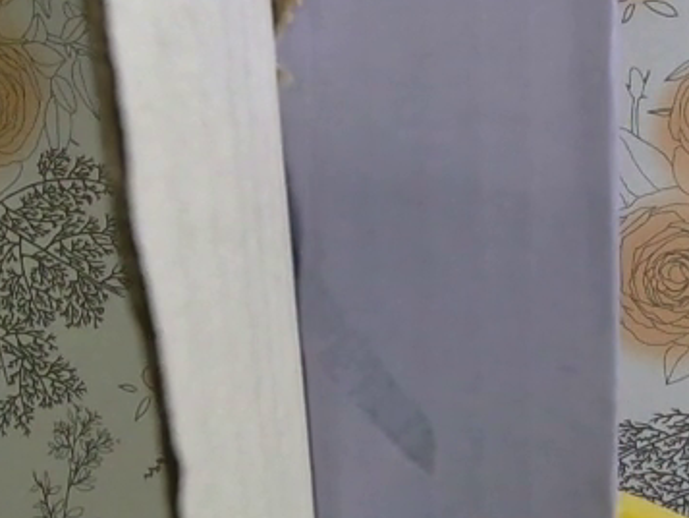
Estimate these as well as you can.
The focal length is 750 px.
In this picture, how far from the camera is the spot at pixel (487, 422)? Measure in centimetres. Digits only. 5.8
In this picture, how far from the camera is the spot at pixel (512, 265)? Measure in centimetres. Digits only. 5.7
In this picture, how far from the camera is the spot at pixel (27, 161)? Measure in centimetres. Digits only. 21.8
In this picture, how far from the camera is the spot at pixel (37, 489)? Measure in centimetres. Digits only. 22.3
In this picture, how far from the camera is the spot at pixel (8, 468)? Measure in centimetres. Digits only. 22.5
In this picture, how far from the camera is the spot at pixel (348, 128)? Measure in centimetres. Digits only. 5.7
